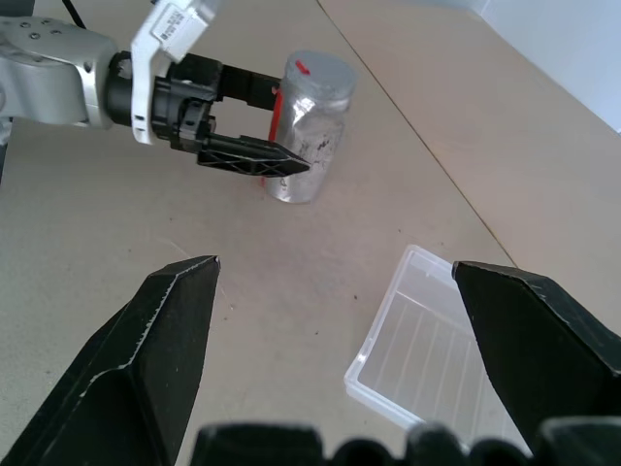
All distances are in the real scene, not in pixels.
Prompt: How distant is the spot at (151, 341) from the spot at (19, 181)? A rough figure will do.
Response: 11 inches

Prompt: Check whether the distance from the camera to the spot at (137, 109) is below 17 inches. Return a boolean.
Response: true

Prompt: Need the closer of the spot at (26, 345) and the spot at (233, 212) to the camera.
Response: the spot at (26, 345)

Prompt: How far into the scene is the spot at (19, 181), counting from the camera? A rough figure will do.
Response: 11 inches

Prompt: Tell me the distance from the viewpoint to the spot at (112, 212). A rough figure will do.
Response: 11 inches

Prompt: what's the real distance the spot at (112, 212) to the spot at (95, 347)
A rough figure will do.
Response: 10 inches

